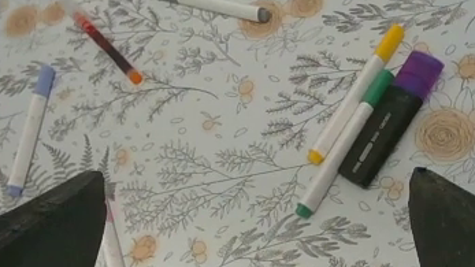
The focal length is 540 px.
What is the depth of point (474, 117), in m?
0.369
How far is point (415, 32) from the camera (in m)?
0.408
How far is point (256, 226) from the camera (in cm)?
38.3
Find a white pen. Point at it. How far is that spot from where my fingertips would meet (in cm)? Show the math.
Where the fingertips would meet: at (256, 183), depth ≈ 14.9 cm
White pen: at (47, 73), depth ≈ 50.2 cm
Ahead = object depth − fingertip depth = 50.2 − 14.9 = 35.3 cm
Right of the fingertips ≈ -20.0 cm
Down from the fingertips ≈ -5.7 cm
Total distance = √(ahead² + right² + down²) = √(35.3² + (-20.0)² + (-5.7)²) = 41.0 cm
